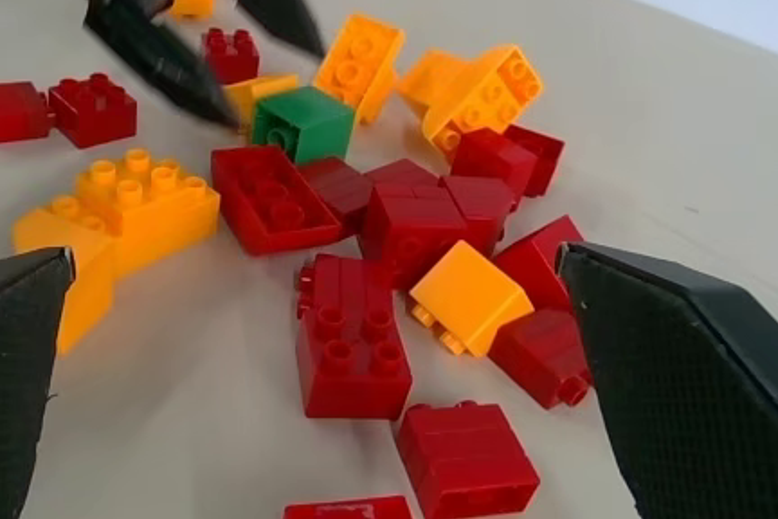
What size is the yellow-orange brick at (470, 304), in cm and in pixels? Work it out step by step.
Actual size ~ 3.1 cm
Edges: (432, 268), (497, 331)
Size in pixels = sqrt((497 - 432)**2 + (331 - 268)**2) = 91 px
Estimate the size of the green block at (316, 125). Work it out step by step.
Actual size ~ 4.6 cm
Edges: (254, 125), (353, 125)
Size in pixels = 353 - 254 = 99 px
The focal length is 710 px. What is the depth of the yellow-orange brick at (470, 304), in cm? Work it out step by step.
Distance = focal length * actual size / size in pixels = 710 * 3.1 / 91 = 24.2 cm
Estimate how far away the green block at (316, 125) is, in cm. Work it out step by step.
Distance = focal length * actual size / size in pixels = 710 * 4.6 / 99 = 33.0 cm
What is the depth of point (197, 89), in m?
0.28
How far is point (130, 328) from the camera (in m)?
0.24
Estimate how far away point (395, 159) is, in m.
0.36
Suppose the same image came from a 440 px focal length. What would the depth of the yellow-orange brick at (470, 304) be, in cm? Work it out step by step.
Distance = focal length * actual size / size in pixels = 440 * 3.1 / 91 = 15.0 cm
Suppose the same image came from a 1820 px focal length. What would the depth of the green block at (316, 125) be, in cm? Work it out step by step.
Distance = focal length * actual size / size in pixels = 1820 * 4.6 / 99 = 84.6 cm
